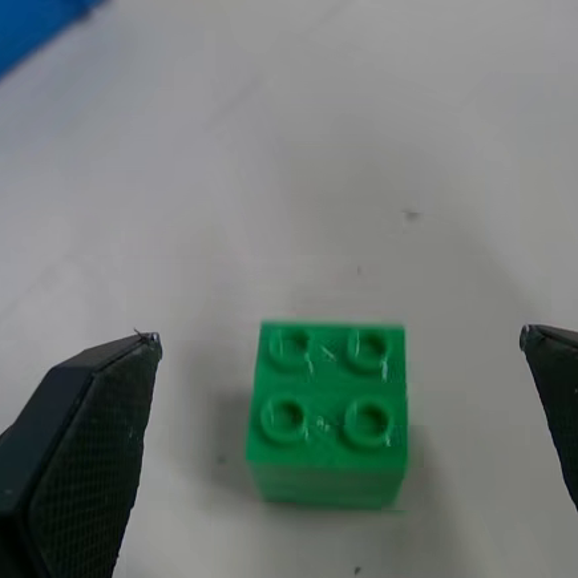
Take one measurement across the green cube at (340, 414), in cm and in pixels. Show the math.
Actual size ≈ 3.4 cm
Edges: (249, 412), (406, 417)
Size in pixels = sqrt((406 - 249)^2 + (417 - 412)^2) = 157 px
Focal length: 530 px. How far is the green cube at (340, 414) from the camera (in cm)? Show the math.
Distance = focal length * actual size / size in pixels = 530 * 3.4 / 157 = 11.5 cm
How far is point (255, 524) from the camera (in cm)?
13.2
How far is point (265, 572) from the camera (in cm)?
12.7
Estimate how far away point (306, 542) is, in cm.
13.0
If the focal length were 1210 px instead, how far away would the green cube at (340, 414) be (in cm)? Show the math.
Distance = focal length * actual size / size in pixels = 1210 * 3.4 / 157 = 26.2 cm
